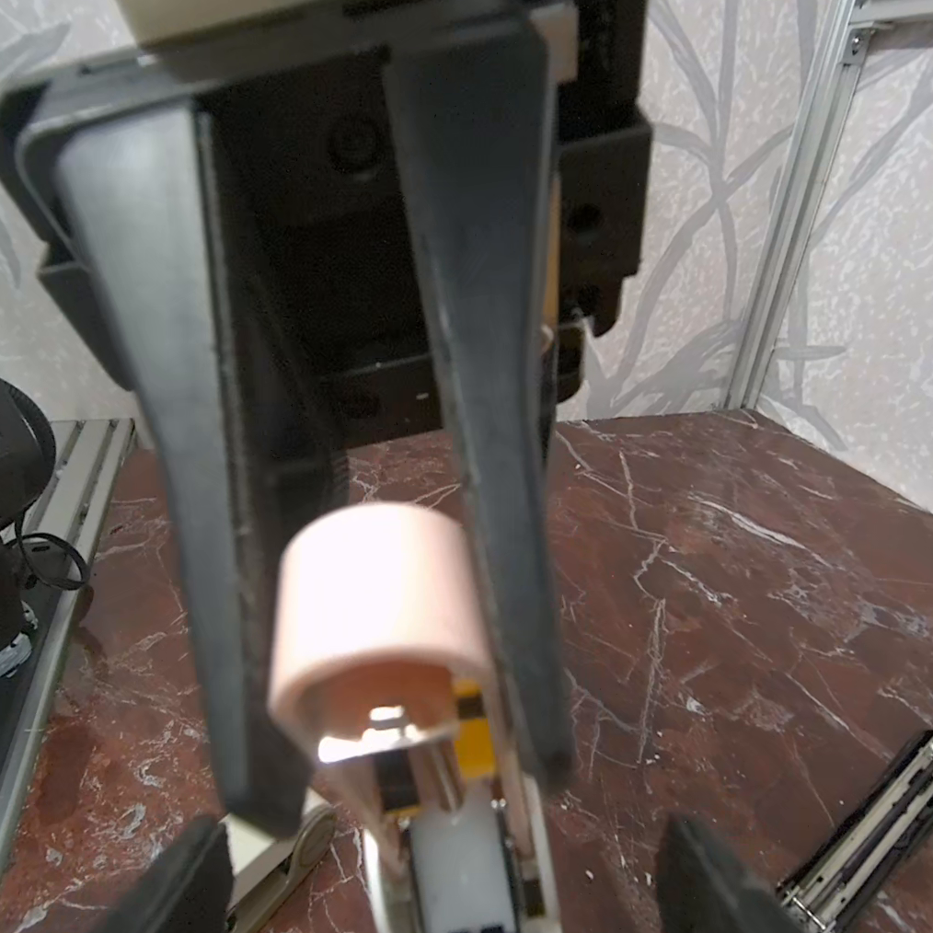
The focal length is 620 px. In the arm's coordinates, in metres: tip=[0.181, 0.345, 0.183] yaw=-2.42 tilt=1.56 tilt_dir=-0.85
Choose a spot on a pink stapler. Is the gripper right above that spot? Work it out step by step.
Pink stapler: at (371, 601)
Where the gripper would land: (430, 843)
Error right in the image ≈ -0.009 m
Error up in the image ≈ -0.016 m (measured parallel to the ground, though from here the point appears above the landing spot)
Image right, in the arm's axes = (cos(yaw), sin(yaw)) = (cos(-2.42), sin(-2.42)) = (-0.751, -0.661)
Image up, in the arm's axes = (-sin(yaw), cos(yaw)) = (0.661, -0.751)
Move = error right × image right + error up × image up = -0.009 × (-0.751, -0.661) + (-0.016) × (0.661, -0.751) = (-0.004, 0.018) m
New position = tip + move = (0.181, 0.345) + (-0.004, 0.018) = (0.177, 0.363) m
Distance to move = √((-0.004)² + 0.018²) = 0.018 m
Lined up (within 0.02 m)? 0.018 < 0.02, so yes
